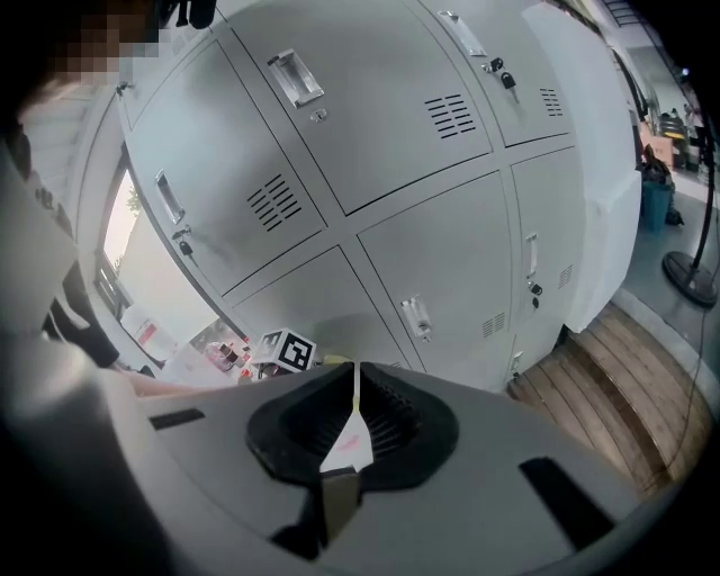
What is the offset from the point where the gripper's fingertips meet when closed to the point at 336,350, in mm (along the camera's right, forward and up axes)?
(-46, 257, -99)

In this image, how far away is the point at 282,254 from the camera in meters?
0.258

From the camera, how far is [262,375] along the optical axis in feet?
0.766

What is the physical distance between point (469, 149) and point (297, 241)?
0.301 metres

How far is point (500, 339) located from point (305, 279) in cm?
53.0

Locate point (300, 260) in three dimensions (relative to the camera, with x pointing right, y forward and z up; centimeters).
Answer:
(-9.6, 26.4, 3.5)

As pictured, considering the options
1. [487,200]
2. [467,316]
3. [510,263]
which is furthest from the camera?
[467,316]

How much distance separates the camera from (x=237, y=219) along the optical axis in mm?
226

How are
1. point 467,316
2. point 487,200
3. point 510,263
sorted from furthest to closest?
point 467,316, point 510,263, point 487,200

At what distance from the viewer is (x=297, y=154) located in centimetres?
19.3

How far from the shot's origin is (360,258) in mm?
268

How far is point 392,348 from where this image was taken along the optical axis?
369 millimetres

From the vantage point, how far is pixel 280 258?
0.260 meters

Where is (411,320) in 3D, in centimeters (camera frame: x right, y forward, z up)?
(10.2, 33.2, -7.6)

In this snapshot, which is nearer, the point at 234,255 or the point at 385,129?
the point at 385,129

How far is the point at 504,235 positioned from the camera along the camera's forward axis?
0.257 m

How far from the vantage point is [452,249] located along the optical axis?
0.267m

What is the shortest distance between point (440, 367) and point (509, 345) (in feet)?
0.805

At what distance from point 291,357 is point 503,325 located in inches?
19.76

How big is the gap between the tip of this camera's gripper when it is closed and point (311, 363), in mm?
194

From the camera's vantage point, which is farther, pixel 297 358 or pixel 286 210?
pixel 297 358

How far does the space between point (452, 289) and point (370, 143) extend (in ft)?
0.926

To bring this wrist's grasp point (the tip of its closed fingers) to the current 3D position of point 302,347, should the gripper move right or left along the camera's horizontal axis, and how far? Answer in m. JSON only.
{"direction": "left", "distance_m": 0.092}

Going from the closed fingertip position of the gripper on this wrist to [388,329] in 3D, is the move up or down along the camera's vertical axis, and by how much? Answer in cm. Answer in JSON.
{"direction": "down", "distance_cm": 4.3}

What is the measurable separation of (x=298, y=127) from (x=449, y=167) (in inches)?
8.64

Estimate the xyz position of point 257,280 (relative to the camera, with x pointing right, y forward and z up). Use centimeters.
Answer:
(-18.4, 27.6, 0.3)

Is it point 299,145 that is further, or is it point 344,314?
point 344,314
